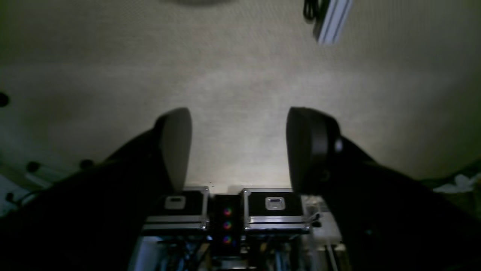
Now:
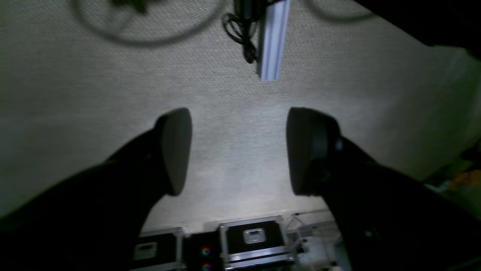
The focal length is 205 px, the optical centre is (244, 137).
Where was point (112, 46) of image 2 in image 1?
out of view
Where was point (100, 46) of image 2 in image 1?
out of view
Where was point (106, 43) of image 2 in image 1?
out of view
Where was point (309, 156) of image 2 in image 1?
on the gripper
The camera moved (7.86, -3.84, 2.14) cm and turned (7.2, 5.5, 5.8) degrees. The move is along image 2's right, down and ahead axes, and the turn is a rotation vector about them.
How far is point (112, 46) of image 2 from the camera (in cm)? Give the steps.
In image 1: out of view, so can't triangulate
Depth by eye: about 52.8 cm
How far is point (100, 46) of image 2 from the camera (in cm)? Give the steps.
In image 1: out of view, so can't triangulate
Depth by eye: about 52.4 cm
